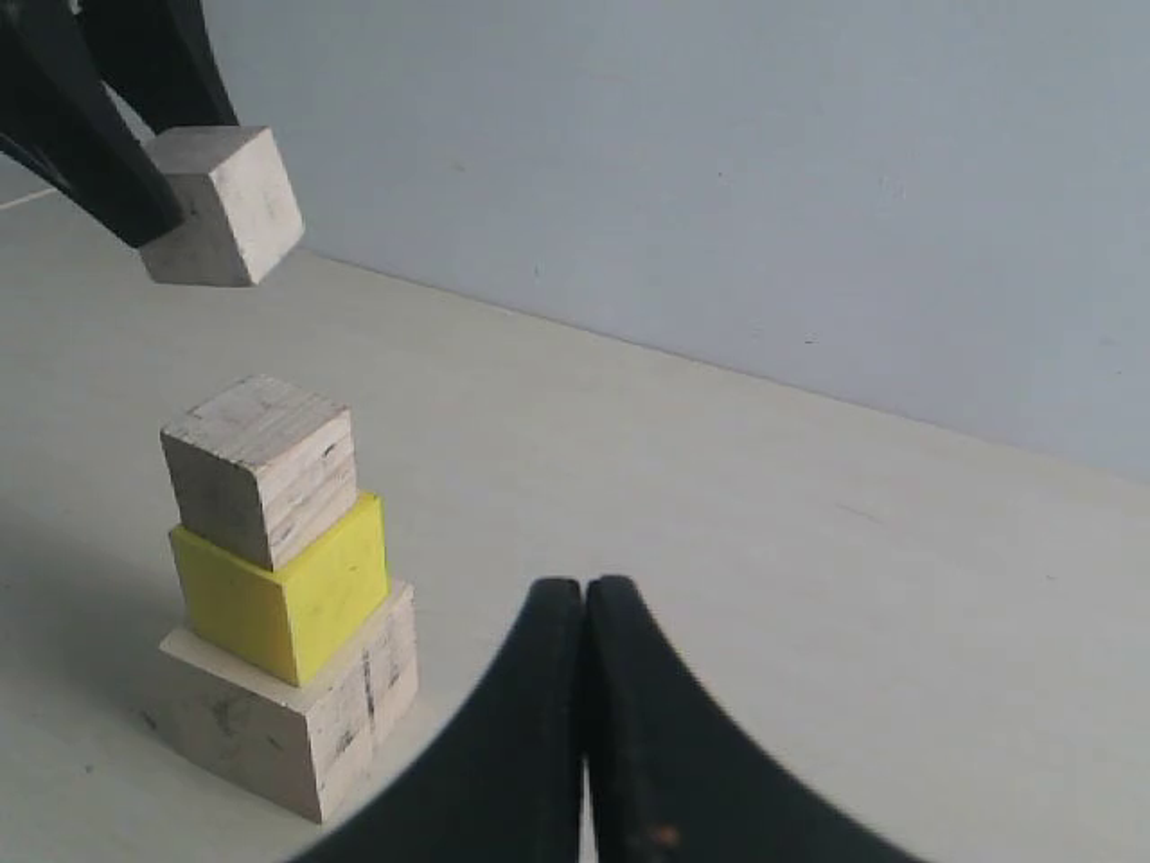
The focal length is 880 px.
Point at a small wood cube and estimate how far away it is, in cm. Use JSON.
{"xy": [261, 459], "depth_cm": 32.2}
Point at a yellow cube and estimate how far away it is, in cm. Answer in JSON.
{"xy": [284, 619], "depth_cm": 34.9}
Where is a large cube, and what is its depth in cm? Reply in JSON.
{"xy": [290, 745], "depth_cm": 37.9}
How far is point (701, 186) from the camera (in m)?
0.685
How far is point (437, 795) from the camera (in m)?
0.070
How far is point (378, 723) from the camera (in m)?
0.429
